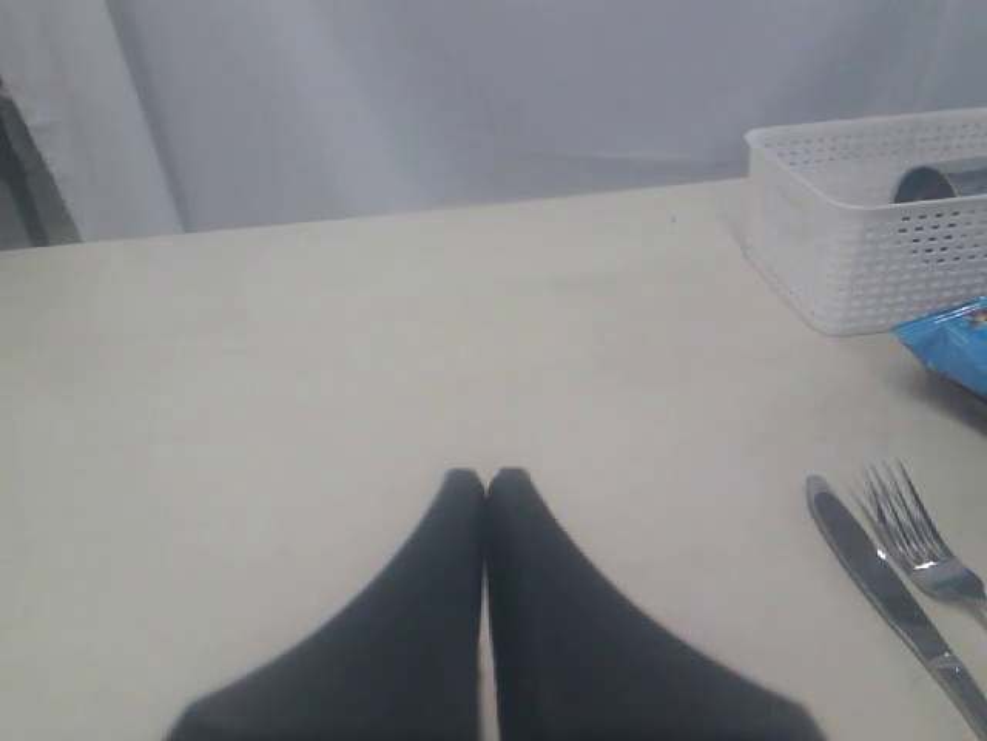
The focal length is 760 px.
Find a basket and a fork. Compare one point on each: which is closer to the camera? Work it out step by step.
Basket: at (865, 263), depth ~ 44.6 cm
Fork: at (892, 505), depth ~ 35.2 cm
Compare the depths: 35.2 < 44.6
Closer: fork
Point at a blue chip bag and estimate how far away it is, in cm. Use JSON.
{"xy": [947, 340], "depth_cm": 39.1}
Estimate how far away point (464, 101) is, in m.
0.76
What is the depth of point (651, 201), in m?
0.68
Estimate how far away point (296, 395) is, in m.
0.46
